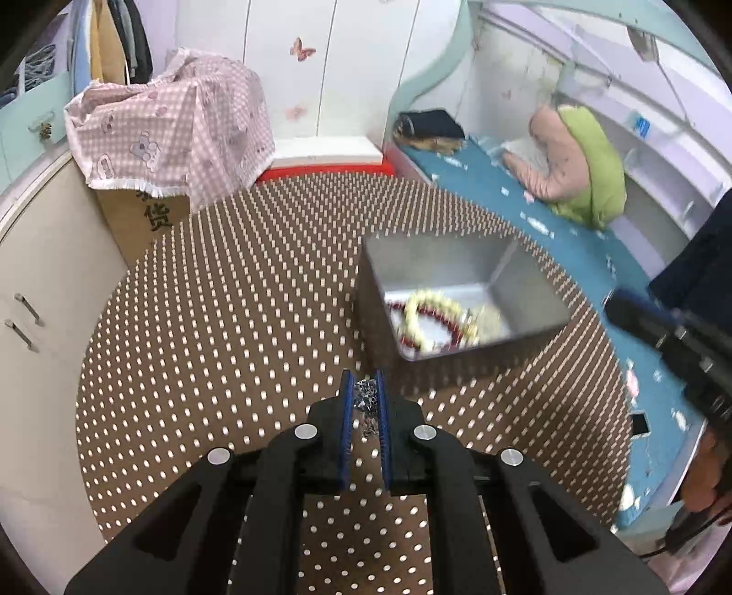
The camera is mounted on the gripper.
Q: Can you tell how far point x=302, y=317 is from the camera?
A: 8.9 inches
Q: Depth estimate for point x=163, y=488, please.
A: 4.8 inches
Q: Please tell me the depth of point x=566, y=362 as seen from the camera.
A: 9.1 inches
